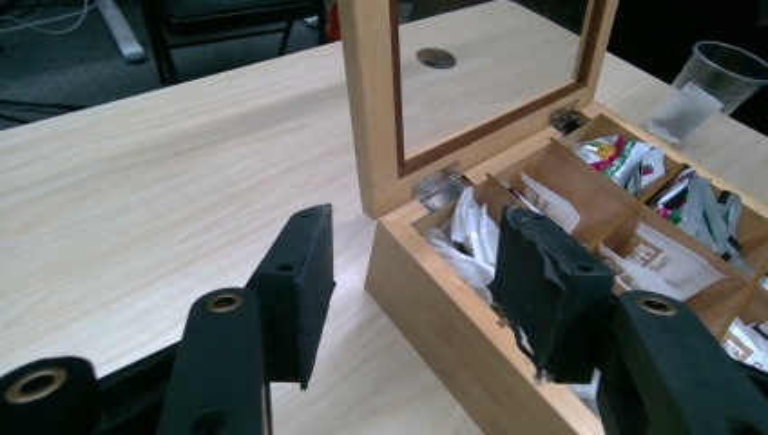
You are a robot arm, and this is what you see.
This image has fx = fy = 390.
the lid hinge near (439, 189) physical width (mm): 19
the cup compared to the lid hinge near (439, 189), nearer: lid hinge
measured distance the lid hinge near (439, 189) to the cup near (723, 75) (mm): 310
